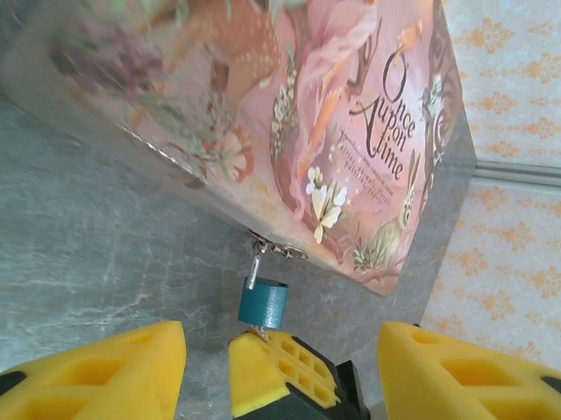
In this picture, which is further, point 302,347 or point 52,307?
point 302,347

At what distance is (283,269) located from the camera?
29.1cm

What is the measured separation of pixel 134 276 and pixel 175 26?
0.466 ft

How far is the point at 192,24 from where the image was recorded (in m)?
0.096

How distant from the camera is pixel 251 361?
0.186 m

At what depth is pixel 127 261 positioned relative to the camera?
18.7 centimetres

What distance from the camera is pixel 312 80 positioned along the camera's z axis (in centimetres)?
13.9

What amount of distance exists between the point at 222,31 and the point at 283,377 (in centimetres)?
16.3

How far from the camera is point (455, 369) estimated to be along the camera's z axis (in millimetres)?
70

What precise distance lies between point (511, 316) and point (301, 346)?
585mm

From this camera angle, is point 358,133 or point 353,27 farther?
point 358,133

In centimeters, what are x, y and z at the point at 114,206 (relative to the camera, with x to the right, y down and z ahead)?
(-8.3, -0.2, 17.6)

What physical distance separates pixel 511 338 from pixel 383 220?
1.874 feet

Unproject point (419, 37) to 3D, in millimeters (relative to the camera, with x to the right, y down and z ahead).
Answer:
(83, -101, 199)

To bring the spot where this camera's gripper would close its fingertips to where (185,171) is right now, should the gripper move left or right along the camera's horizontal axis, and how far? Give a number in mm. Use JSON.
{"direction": "left", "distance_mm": 29}

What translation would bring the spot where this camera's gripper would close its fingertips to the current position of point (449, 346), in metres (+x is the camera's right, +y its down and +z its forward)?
(0.037, -0.005, -0.019)

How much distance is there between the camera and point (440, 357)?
0.231ft

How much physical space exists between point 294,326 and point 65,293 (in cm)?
20.6

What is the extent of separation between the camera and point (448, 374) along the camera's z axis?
65 millimetres

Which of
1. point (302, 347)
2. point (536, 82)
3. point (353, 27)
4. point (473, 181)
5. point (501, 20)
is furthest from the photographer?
point (473, 181)

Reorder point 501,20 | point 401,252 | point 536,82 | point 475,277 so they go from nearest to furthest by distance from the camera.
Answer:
point 401,252 → point 501,20 → point 536,82 → point 475,277

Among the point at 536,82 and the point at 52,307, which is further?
the point at 536,82

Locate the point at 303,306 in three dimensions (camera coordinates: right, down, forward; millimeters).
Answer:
(26, 90, 325)

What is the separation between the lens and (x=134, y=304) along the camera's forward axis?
0.196 metres

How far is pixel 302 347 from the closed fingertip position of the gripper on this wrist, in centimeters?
13.5

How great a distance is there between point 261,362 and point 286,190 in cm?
10.0

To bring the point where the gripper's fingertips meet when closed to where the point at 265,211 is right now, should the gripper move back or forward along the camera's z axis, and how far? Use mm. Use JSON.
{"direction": "forward", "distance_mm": 41}
